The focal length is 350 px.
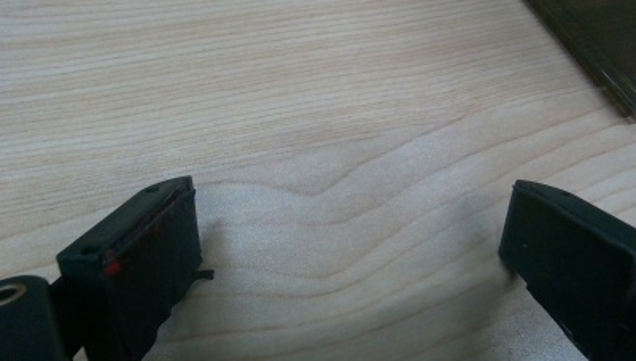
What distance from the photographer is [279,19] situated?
0.139 meters

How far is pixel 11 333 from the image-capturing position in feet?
0.162

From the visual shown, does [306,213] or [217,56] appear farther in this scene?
[217,56]

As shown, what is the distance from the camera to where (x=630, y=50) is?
0.378ft

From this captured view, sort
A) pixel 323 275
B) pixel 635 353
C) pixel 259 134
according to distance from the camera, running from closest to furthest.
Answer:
pixel 635 353, pixel 323 275, pixel 259 134

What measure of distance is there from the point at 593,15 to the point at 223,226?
0.150 metres

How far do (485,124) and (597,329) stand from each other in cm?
7.1

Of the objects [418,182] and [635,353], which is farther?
[418,182]

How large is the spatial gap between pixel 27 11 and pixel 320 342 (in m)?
0.168

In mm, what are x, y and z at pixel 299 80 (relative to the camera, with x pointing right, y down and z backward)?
(-7, -36, -125)

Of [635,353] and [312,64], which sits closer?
[635,353]

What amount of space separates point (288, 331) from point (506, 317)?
5.7 centimetres

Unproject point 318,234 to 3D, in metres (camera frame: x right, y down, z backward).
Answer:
(0.000, 0.016, -0.100)

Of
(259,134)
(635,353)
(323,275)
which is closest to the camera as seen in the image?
(635,353)

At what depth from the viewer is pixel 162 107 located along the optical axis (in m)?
0.119

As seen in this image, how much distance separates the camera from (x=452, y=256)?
0.318ft

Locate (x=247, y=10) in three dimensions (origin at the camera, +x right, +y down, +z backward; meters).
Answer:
(-0.029, -0.070, -0.142)

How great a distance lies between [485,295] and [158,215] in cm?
8.5

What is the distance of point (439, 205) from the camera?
0.104 m

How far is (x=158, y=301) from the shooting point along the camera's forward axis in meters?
0.071

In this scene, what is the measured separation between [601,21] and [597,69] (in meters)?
0.017

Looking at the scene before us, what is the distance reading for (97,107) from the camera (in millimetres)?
119

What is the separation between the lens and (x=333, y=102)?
4.76 inches
